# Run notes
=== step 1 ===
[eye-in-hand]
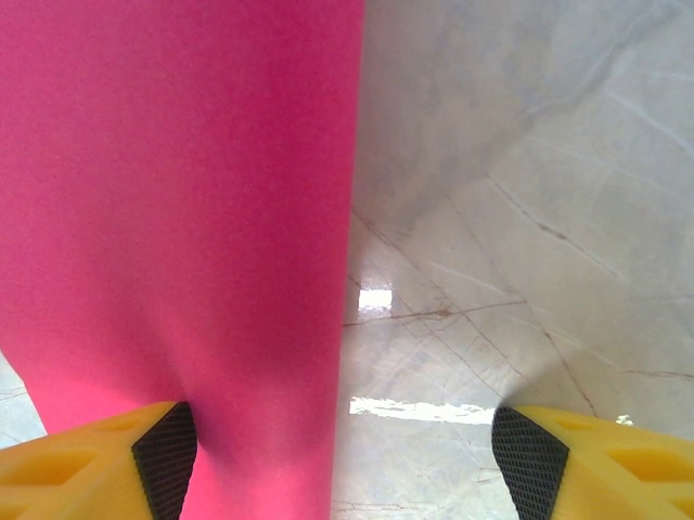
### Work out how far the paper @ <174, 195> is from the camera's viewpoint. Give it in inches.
2.9

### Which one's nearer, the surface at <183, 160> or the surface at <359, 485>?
surface at <183, 160>

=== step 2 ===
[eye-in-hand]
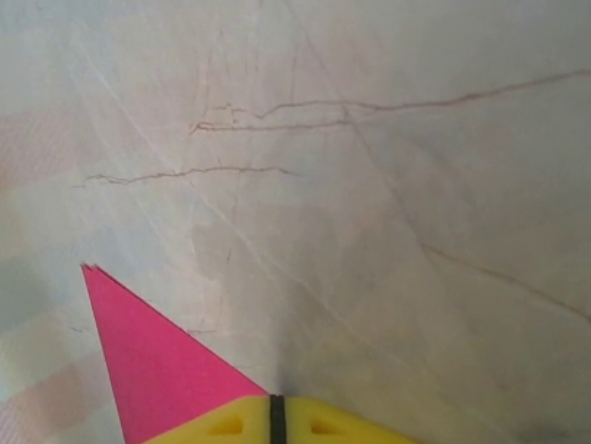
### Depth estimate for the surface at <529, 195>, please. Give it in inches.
2.1

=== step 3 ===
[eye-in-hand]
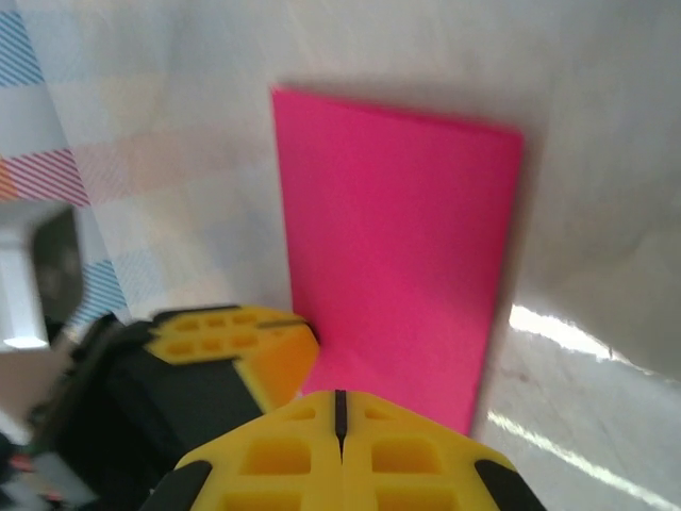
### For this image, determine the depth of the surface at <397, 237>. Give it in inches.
4.8

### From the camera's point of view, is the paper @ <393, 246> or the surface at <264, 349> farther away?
surface at <264, 349>

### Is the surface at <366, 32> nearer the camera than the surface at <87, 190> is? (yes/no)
yes

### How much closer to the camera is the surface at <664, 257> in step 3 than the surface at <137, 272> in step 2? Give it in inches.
1.8

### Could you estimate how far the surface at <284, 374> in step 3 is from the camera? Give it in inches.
6.4

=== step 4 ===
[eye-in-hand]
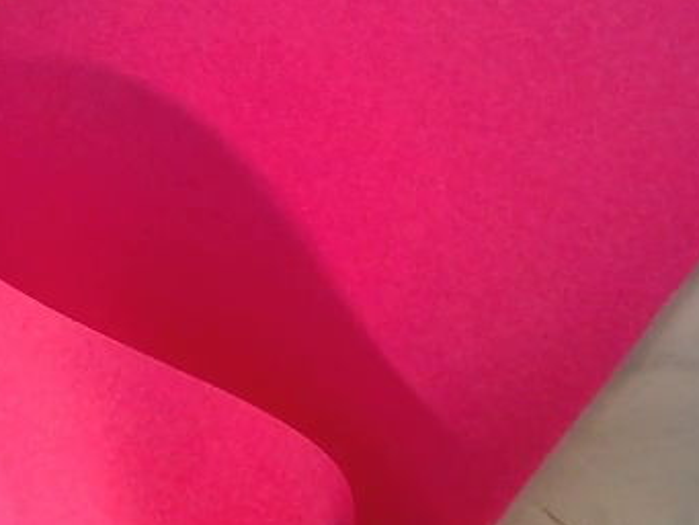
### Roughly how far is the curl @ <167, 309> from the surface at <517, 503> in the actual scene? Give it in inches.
2.0

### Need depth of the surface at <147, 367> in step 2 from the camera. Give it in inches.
5.2

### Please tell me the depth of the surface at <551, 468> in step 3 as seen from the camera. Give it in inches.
4.2

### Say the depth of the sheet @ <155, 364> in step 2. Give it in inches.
5.1

